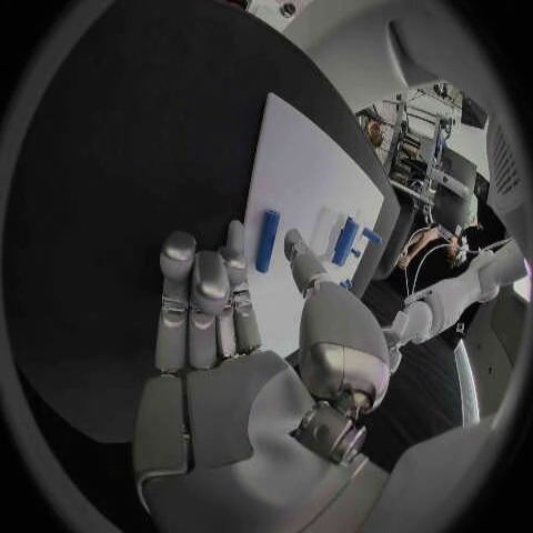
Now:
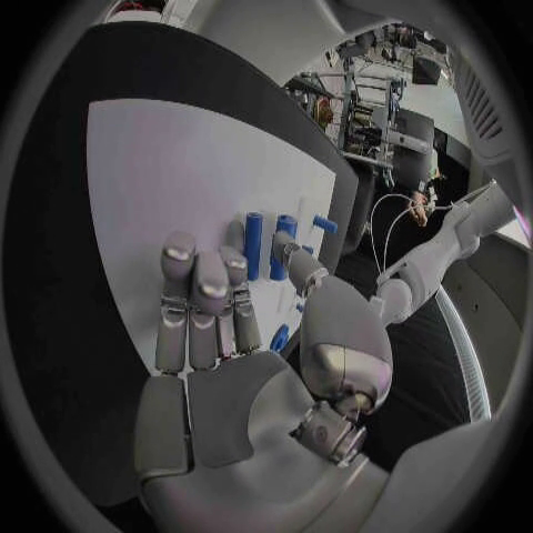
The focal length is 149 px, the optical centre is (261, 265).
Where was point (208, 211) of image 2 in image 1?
[311, 191]
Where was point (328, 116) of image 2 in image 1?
[378, 140]
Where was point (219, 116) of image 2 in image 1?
[328, 132]
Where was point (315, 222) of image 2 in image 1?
[364, 232]
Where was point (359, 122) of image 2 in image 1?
[406, 153]
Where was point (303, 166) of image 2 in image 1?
[364, 182]
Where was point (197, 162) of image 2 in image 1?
[314, 157]
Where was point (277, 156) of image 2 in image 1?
[351, 170]
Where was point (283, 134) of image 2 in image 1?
[357, 156]
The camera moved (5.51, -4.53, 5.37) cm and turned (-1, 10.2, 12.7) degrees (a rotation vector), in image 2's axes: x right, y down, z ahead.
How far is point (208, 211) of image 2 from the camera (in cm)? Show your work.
In image 1: (311, 191)
Lens distortion: too large to triangulate
Depth ≈ 11.1 cm
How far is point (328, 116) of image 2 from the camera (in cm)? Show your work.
In image 1: (378, 140)
Lens distortion: too large to triangulate
Depth ≈ 113.0 cm
